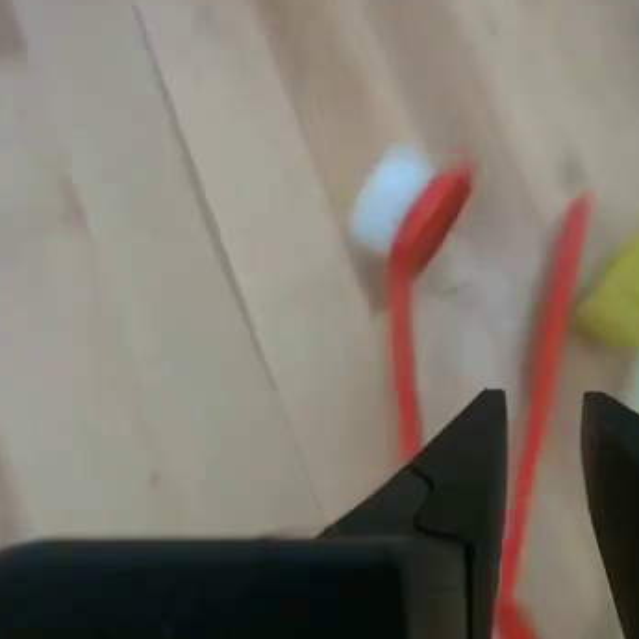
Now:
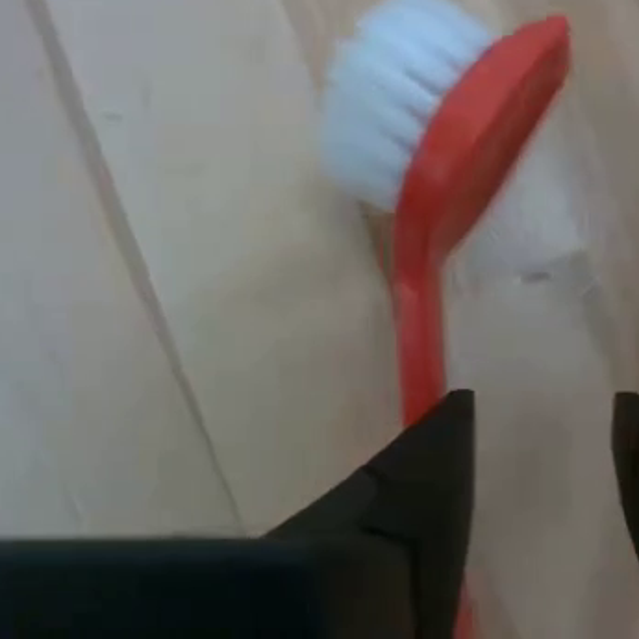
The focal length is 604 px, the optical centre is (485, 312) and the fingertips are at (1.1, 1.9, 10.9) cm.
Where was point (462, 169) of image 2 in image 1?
[421, 235]
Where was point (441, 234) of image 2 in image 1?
[411, 268]
